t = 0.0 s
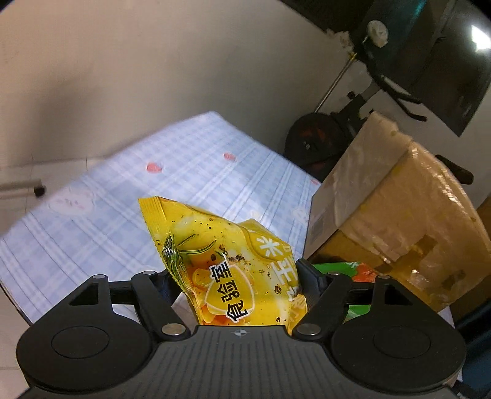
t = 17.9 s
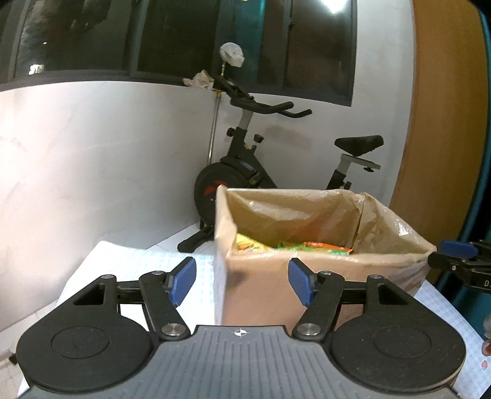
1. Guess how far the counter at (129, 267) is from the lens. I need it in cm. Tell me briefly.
Roughly 47.5 cm.
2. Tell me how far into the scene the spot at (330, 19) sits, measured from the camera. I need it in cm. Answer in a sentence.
The depth is 103.9 cm.
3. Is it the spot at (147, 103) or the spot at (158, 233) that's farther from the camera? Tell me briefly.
Looks like the spot at (158, 233).
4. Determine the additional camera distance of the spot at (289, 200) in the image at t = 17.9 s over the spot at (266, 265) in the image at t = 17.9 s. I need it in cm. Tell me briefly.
About 17.1 cm further away.
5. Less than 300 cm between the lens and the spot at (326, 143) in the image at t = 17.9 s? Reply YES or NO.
YES
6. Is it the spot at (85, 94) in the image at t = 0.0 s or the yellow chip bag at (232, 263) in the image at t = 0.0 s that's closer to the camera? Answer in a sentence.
The yellow chip bag at (232, 263) in the image at t = 0.0 s is closer.
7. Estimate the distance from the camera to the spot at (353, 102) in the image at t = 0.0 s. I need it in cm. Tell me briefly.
Depth: 106.8 cm.
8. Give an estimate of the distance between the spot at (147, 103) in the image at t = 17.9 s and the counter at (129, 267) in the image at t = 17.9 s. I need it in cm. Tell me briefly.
Best guess: 91.0 cm.
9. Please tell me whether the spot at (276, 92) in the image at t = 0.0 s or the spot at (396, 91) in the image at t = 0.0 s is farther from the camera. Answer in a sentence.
The spot at (276, 92) in the image at t = 0.0 s is the farther one.
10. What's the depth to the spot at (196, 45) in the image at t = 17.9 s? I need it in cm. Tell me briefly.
Looks like 132.5 cm.
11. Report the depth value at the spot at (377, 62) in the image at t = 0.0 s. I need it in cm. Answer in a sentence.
Its depth is about 122.2 cm.
